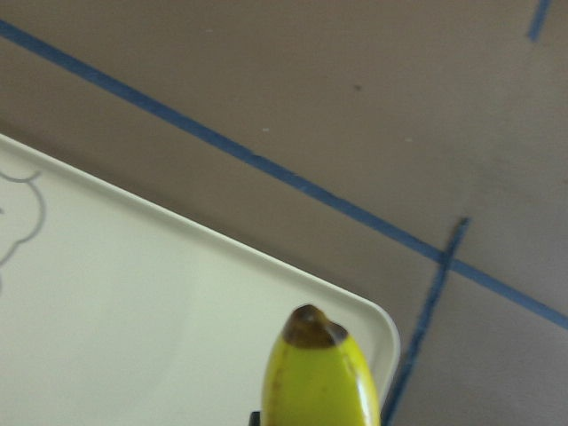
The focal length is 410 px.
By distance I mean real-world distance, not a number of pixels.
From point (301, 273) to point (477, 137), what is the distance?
0.598 feet

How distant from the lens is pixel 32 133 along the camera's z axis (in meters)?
0.26

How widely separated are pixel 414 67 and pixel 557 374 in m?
0.28

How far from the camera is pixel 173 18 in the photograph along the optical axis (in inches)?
11.22

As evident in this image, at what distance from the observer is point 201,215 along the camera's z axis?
0.933 feet

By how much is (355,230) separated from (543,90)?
0.675 feet

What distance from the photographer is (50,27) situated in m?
0.27

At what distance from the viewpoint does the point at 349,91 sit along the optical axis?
12.20 inches

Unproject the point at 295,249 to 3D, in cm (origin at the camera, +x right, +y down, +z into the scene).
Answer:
(0.8, 2.5, 29.7)

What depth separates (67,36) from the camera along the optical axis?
10.64 inches

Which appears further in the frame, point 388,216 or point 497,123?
point 497,123

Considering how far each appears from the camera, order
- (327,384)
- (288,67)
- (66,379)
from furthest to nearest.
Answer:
(288,67) → (66,379) → (327,384)

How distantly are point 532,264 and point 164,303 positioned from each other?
11.46 inches

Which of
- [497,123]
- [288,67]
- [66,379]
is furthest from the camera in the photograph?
[497,123]

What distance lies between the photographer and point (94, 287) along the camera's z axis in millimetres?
267

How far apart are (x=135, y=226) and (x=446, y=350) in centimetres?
24.9

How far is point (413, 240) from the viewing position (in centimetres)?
31.7

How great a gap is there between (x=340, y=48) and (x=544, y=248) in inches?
9.20

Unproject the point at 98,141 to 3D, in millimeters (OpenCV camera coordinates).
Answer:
(-122, -49, 272)

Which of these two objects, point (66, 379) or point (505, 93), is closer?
point (66, 379)

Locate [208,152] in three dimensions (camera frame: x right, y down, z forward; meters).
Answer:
(-0.053, -0.044, 0.287)

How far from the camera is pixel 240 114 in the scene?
0.959ft

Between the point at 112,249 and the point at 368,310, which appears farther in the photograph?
the point at 368,310
